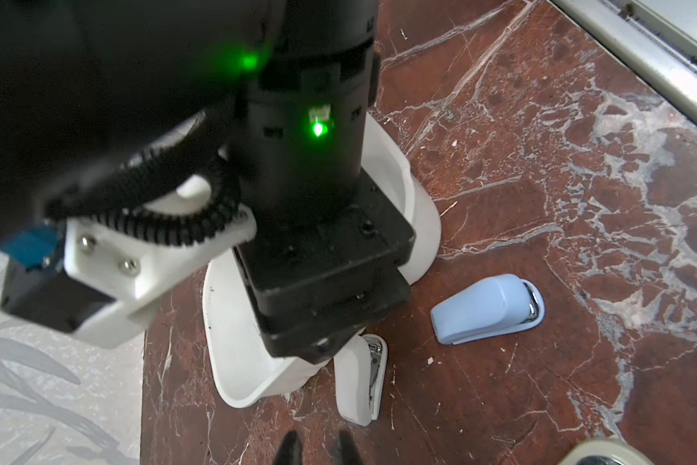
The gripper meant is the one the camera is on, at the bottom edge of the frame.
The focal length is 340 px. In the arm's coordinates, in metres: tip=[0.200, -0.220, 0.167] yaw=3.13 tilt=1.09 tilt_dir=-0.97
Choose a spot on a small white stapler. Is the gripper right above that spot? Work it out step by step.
Small white stapler: pixel (360, 378)
Where the gripper would land: (512, 416)
Offset right in the picture ≈ -0.087 m
Offset up in the picture ≈ 0.021 m
Picture right, in the arm's axes = (cos(yaw), sin(yaw)) = (cos(3.13), sin(3.13)) = (-1.000, 0.012)
Picture up, in the arm's axes = (-sin(yaw), cos(yaw)) = (-0.012, -1.000)
Move = offset right · picture right + offset up · picture up = -0.087 · (-1.000, 0.012) + 0.021 · (-0.012, -1.000) = (0.087, -0.022) m
Target = tip + move = (0.200, -0.220) + (0.087, -0.022) = (0.287, -0.242) m
Distance to move = √(0.087² + (-0.022)²) = 0.090 m
Lined up (within 0.02 m)? 0.090 ≥ 0.02, so no
